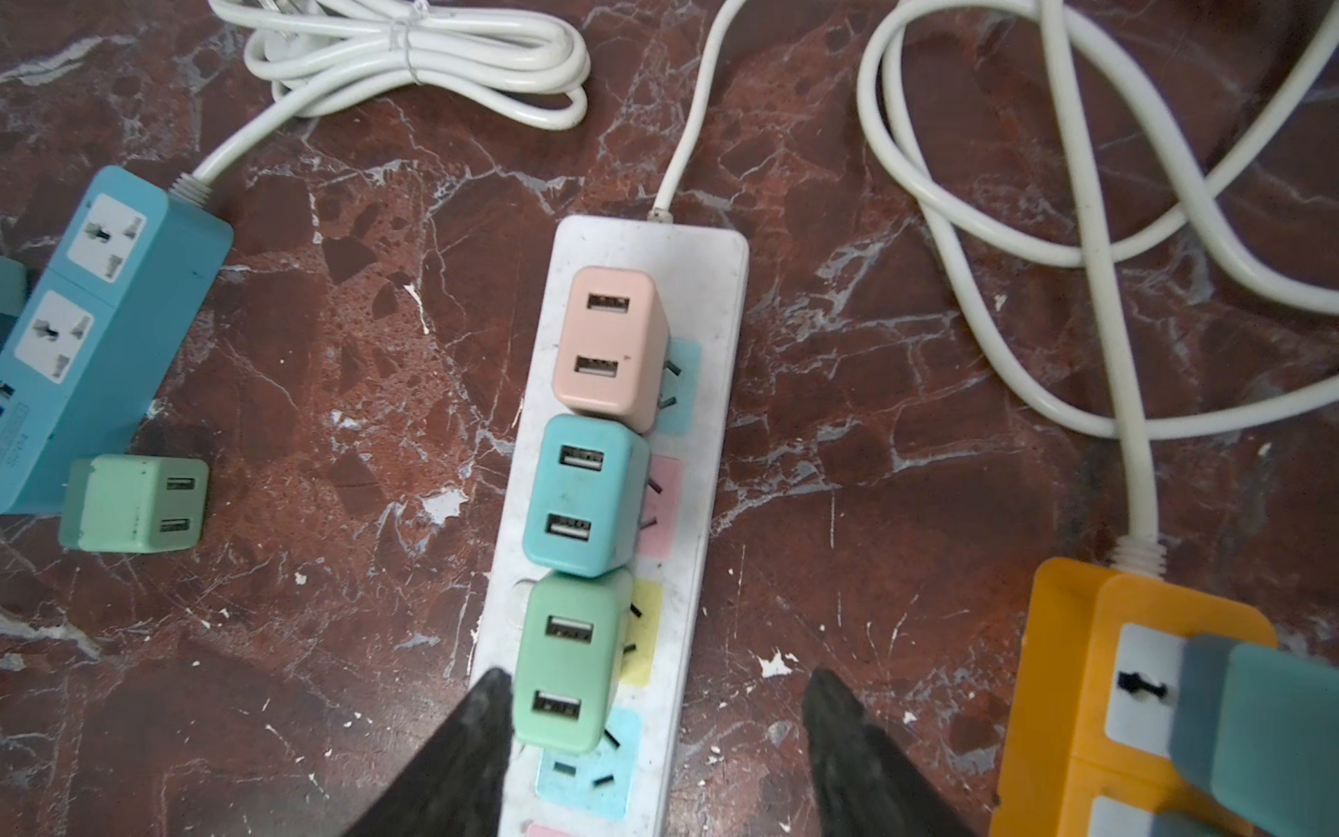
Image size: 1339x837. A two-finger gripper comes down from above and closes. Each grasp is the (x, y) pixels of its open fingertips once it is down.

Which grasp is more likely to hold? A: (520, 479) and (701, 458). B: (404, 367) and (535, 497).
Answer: A

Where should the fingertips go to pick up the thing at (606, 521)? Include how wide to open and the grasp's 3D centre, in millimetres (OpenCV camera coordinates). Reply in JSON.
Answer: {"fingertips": [[539, 400], [682, 547]], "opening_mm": 69, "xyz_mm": [-15, 16, 160]}

